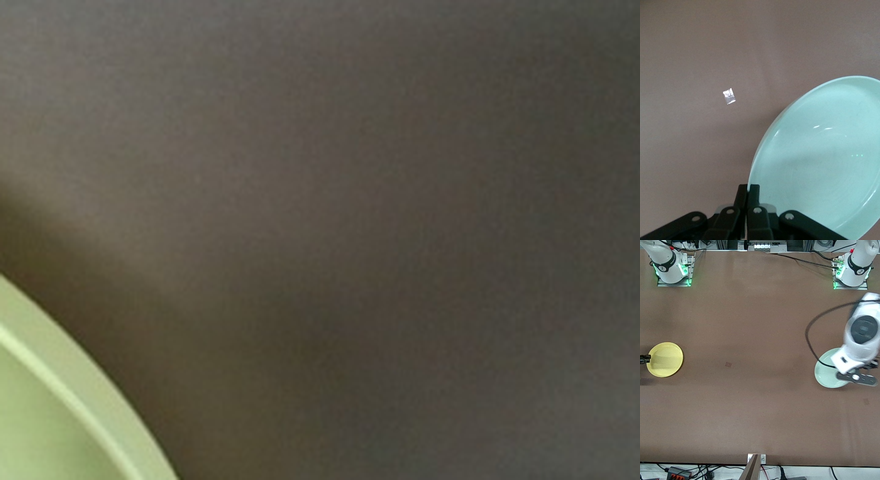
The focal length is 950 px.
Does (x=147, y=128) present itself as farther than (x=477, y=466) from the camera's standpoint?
No

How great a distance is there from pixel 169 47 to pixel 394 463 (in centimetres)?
7.1

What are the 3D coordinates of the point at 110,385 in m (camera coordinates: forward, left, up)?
(0.135, 0.030, -0.021)

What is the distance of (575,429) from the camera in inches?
5.50

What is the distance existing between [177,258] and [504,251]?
4.4 centimetres

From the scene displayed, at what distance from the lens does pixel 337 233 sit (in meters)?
0.127

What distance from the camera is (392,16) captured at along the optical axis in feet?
0.370

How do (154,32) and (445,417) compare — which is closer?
(154,32)

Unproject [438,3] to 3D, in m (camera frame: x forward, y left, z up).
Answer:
(0.112, -0.013, 0.027)

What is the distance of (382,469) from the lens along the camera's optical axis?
146 millimetres

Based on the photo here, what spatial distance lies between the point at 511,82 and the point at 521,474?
0.062m

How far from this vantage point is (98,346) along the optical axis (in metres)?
0.140

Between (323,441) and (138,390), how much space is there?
30mm

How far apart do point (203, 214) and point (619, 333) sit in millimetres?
59

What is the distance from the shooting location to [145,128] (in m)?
0.122

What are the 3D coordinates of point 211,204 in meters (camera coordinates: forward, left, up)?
(0.126, 0.014, 0.005)

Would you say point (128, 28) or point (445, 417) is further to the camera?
point (445, 417)

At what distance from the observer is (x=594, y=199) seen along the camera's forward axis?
0.401 feet

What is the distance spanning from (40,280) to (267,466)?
46 millimetres

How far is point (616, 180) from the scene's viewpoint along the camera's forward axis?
0.121m

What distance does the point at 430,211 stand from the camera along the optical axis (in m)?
0.125
